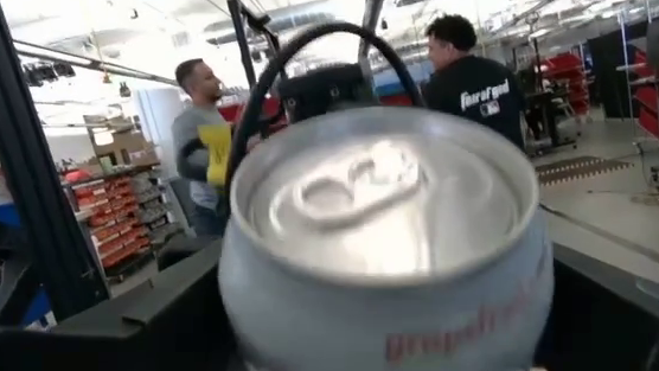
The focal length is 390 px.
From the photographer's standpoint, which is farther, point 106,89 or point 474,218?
point 106,89

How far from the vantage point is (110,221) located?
12.810 feet

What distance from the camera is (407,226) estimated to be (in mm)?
64

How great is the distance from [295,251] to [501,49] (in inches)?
216.63

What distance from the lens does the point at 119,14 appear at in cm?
392.3

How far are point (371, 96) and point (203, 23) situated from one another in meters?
4.742

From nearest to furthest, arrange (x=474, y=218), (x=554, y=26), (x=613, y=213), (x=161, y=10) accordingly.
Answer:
(x=474, y=218) < (x=613, y=213) < (x=161, y=10) < (x=554, y=26)

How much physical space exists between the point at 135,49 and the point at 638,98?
16.807 feet

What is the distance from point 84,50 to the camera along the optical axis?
4.154 meters

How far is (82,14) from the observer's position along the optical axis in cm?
379.0

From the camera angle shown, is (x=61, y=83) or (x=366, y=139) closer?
(x=366, y=139)

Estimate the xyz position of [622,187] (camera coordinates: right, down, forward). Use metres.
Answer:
(2.520, 0.021, 3.162)

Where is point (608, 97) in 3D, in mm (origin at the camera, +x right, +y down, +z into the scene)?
(3490, -1094, 4606)

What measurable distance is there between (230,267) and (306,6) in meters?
4.683

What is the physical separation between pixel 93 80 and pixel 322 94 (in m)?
4.924

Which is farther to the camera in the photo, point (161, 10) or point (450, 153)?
point (161, 10)

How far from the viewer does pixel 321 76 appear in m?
0.223

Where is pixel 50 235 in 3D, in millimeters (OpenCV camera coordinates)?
(-301, 54, 421)

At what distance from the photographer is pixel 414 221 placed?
0.214ft

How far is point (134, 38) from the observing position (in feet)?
13.990

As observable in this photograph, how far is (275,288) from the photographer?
6.1 centimetres

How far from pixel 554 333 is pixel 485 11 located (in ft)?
17.161

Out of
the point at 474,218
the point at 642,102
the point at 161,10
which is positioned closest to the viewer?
the point at 474,218
